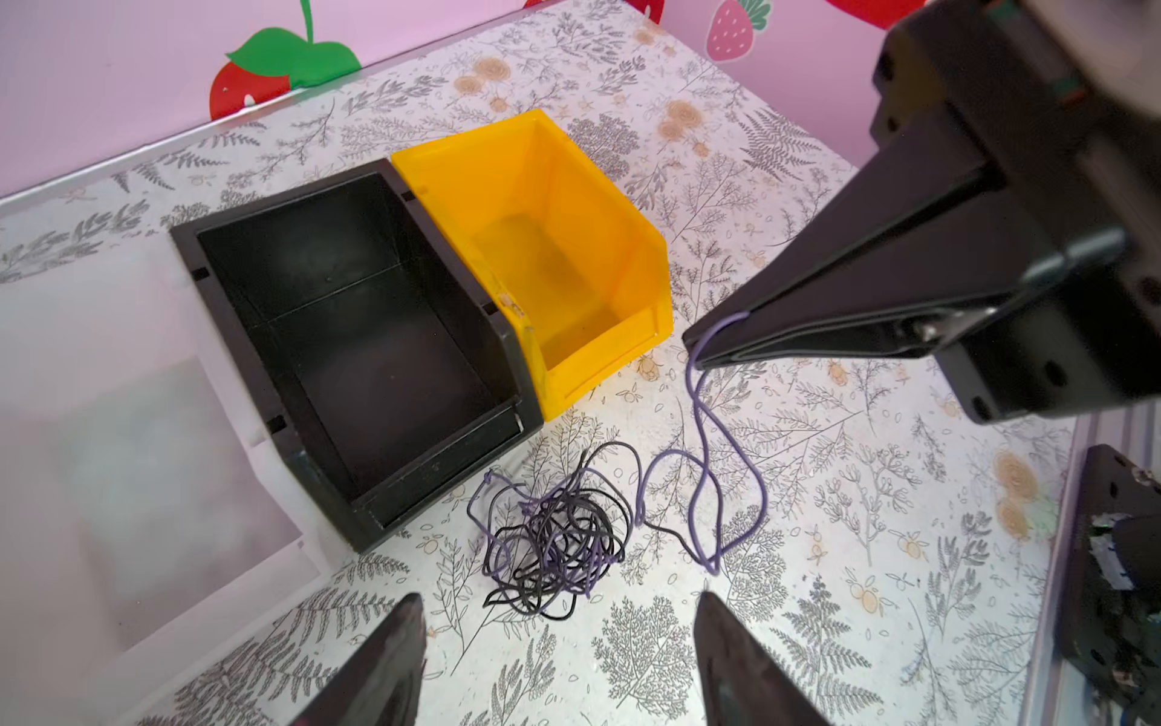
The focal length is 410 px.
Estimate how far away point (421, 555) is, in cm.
23.4
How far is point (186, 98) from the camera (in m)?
0.322
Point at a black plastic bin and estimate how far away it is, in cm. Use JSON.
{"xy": [372, 343], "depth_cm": 27.8}
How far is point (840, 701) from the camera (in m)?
0.239
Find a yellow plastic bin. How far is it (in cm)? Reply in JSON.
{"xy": [558, 245], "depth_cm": 33.9}
